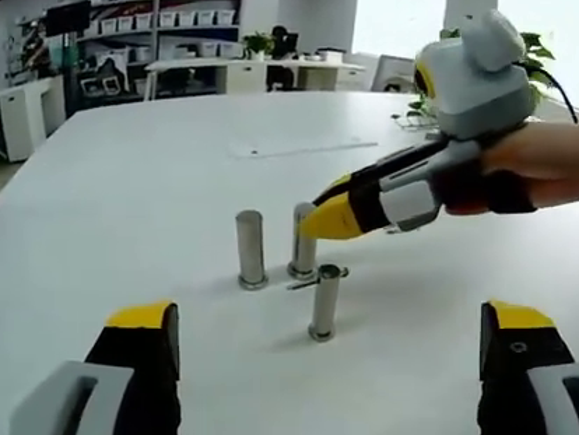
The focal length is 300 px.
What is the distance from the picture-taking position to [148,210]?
0.335 meters

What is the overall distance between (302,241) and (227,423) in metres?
0.150

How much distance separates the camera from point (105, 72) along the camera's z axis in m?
3.371

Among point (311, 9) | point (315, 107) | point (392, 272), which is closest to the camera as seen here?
point (392, 272)

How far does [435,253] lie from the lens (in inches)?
11.25

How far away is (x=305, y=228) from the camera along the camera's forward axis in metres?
0.211

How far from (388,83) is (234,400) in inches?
86.62

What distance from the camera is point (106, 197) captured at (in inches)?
13.82

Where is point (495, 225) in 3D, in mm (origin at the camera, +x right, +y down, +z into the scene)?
(276, 20, 331)

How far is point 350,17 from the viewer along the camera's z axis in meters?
3.878

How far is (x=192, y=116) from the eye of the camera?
27.84 inches

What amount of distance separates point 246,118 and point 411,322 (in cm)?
63.7

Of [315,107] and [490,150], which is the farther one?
[315,107]

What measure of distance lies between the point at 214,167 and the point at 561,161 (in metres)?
0.437

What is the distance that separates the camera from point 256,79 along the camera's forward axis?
271.9 centimetres

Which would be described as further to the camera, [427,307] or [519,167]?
[427,307]

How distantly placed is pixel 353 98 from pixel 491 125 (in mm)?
1006

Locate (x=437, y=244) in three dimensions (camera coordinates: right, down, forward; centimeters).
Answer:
(16.3, 3.4, 30.1)

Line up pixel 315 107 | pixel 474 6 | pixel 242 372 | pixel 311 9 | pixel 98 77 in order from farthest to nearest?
pixel 311 9, pixel 98 77, pixel 474 6, pixel 315 107, pixel 242 372

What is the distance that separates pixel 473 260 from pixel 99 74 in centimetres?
479.0

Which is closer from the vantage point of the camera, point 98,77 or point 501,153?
point 501,153

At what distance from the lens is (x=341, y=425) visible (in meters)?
0.146

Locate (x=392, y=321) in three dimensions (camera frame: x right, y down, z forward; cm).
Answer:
(7.9, 8.5, 21.7)
